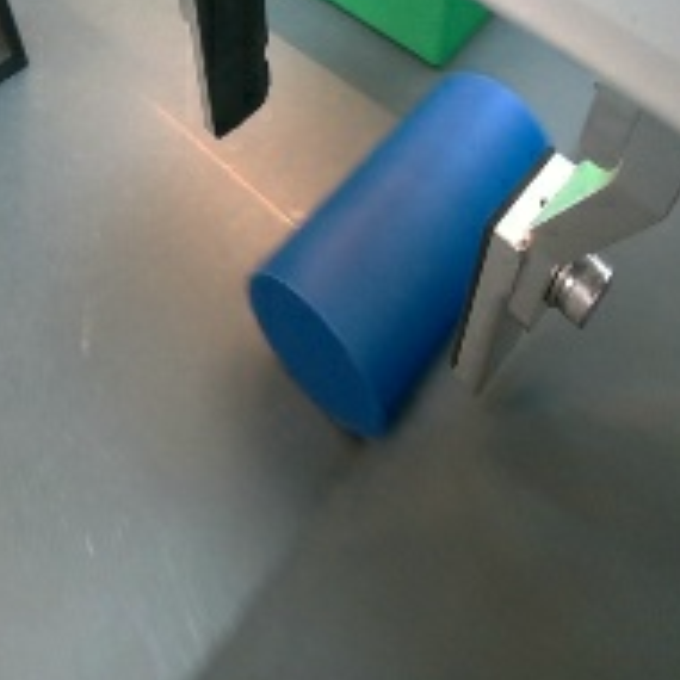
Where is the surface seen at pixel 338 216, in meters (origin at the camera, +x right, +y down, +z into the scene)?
(-0.001, -0.027, 0.164)

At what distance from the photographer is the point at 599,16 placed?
0.068m

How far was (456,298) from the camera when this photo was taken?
0.549 feet

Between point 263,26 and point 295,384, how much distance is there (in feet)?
0.266

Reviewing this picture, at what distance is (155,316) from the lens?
0.188m

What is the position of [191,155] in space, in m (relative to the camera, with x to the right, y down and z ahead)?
(-0.061, -0.056, 0.224)

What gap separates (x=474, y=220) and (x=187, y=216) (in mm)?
106

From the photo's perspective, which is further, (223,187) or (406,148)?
(223,187)

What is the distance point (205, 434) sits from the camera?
170 millimetres

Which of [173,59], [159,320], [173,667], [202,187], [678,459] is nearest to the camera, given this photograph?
[173,667]

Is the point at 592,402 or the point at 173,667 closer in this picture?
the point at 173,667

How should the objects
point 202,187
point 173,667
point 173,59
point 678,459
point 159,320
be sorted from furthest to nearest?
1. point 173,59
2. point 202,187
3. point 159,320
4. point 678,459
5. point 173,667

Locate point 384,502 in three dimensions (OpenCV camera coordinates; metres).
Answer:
(0.012, 0.034, 0.155)

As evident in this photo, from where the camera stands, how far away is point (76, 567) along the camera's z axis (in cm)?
15.0

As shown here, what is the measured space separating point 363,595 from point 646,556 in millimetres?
77

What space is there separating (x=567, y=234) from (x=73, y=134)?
202mm

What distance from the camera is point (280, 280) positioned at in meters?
0.154

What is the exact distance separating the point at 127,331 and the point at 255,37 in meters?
0.084

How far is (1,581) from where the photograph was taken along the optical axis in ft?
0.484

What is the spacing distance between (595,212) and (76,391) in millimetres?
151

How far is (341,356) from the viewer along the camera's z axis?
15.0cm

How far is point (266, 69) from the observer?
16.3 centimetres

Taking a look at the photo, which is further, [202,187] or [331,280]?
[202,187]
